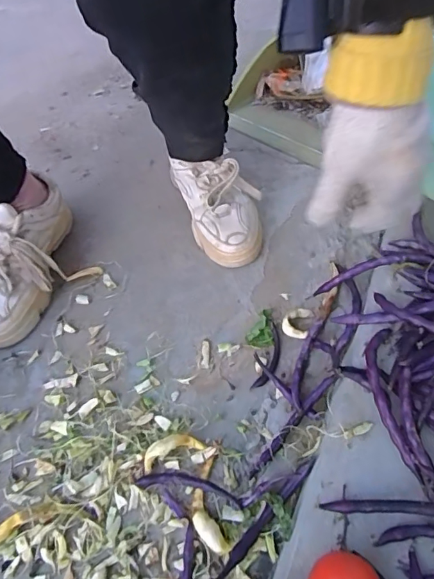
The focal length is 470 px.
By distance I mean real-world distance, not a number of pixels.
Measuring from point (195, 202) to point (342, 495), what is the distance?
38.9 centimetres

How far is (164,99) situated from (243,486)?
14.97 inches

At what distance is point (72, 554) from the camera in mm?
446

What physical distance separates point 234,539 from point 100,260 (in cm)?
37.7

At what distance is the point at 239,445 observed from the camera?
49.6 cm

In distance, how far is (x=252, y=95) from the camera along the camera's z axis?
834mm

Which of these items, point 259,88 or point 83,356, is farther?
point 259,88

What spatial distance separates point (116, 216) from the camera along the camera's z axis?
70.0 centimetres

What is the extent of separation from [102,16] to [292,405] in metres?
0.402

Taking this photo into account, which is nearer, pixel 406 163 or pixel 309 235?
pixel 406 163

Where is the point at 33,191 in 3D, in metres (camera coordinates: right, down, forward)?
(-0.226, -0.122, 0.589)

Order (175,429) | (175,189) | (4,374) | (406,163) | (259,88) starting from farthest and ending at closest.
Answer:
(259,88), (175,189), (4,374), (175,429), (406,163)

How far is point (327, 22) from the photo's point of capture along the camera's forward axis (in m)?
0.320

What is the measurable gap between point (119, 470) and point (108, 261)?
0.277 metres

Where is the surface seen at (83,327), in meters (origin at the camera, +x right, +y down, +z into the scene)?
(-0.162, 0.046, 0.587)

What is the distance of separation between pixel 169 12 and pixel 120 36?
0.161 feet

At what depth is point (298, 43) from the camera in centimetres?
32.5

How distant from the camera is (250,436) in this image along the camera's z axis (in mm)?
500

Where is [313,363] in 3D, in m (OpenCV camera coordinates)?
(0.110, 0.084, 0.544)

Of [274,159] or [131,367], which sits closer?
[131,367]

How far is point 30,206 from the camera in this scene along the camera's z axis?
57.7 cm

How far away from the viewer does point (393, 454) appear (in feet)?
1.384

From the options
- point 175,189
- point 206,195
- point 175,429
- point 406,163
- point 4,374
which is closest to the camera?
point 406,163
